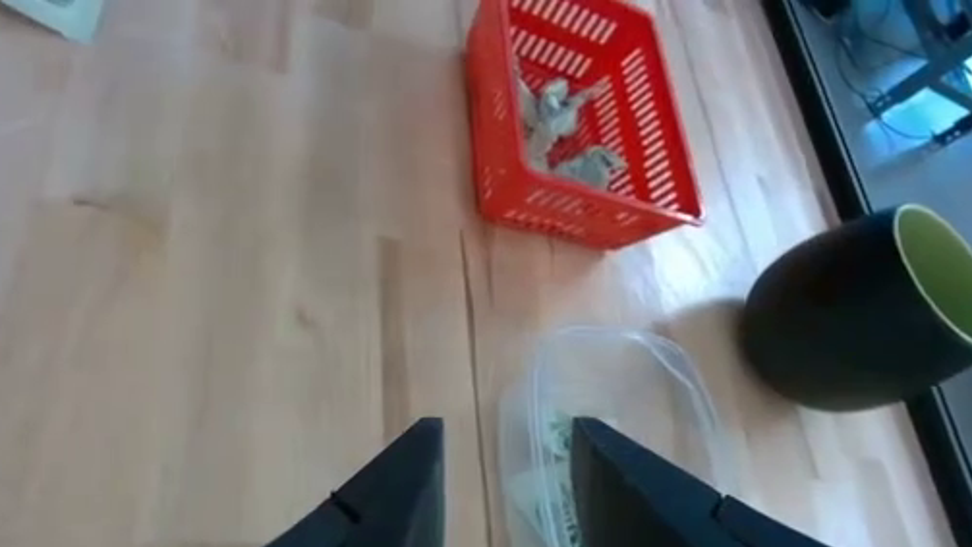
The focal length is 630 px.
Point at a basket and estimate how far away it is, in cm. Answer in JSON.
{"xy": [584, 41], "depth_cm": 38.0}
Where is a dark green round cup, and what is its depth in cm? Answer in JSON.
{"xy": [872, 317], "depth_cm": 31.0}
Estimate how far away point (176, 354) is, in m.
0.228
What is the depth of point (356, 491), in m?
0.077
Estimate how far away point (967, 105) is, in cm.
315.5
